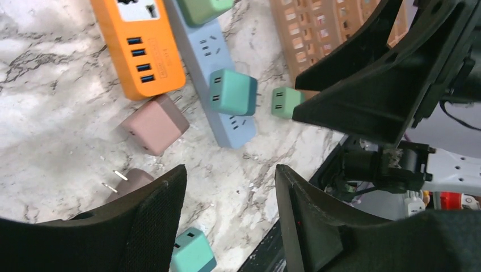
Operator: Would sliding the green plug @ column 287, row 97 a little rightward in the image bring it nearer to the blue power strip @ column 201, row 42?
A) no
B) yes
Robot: A)
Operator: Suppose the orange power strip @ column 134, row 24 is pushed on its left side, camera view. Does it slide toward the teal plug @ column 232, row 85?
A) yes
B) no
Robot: A)
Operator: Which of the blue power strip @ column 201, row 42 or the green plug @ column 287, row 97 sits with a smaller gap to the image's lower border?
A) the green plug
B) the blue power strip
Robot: A)
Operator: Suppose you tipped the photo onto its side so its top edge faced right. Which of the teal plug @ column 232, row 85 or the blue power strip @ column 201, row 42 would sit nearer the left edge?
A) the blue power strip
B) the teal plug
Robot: B)
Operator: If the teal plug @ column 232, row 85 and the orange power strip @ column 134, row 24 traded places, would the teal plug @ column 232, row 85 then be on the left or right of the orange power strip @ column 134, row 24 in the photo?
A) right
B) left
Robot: B)
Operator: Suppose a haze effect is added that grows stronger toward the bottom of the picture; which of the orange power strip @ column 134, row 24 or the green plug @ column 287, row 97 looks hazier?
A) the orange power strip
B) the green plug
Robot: B)
